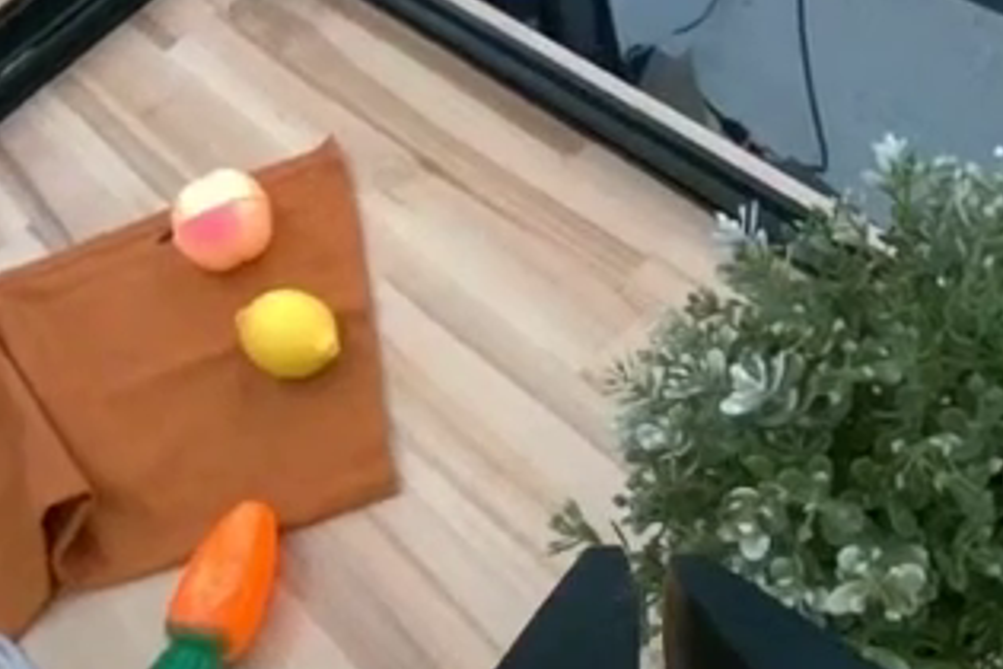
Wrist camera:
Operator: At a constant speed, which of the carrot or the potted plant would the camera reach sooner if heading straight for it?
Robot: the potted plant
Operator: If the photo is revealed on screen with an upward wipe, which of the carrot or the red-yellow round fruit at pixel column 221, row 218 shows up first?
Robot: the carrot
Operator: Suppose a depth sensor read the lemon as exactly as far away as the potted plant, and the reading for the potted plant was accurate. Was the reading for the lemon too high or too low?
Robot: too low
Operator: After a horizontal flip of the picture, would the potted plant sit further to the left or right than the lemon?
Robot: left
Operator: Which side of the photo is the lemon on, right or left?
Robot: left
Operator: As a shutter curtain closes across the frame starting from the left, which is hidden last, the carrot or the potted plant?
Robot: the potted plant
